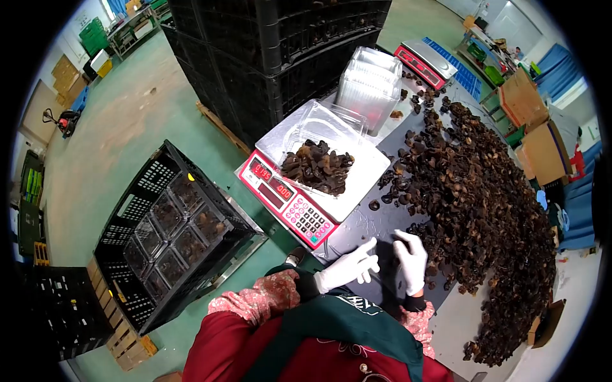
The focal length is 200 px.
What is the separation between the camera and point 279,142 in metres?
0.48

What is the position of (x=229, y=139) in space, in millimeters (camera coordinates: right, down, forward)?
(-611, -454, 1347)

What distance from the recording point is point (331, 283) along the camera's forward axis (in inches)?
13.57

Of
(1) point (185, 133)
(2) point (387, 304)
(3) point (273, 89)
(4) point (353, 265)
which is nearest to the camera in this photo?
(4) point (353, 265)

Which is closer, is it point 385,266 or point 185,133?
point 385,266

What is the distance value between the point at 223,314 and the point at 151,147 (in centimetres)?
172.4

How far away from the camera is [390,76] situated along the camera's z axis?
0.52 metres

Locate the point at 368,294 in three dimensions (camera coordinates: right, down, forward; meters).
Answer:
(0.174, 0.281, 0.510)

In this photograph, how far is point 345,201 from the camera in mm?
455

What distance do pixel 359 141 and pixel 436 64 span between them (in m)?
0.81

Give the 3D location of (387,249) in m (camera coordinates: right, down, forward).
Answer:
(0.231, 0.149, 0.534)

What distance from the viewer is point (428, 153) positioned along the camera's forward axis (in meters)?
0.56

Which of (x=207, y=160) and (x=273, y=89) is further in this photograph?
(x=207, y=160)

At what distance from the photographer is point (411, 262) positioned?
37.1 centimetres

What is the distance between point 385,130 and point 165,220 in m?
0.90

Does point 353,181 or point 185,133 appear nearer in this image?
point 353,181

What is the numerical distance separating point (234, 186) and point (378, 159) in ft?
3.80

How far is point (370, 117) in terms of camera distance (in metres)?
0.53

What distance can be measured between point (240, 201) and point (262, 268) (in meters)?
0.49

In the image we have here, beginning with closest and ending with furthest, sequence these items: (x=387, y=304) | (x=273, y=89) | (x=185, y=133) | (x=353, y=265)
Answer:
(x=353, y=265)
(x=273, y=89)
(x=387, y=304)
(x=185, y=133)

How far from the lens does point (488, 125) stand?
2.294ft

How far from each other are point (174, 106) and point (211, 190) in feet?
4.89

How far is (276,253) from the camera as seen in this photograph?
1.25m
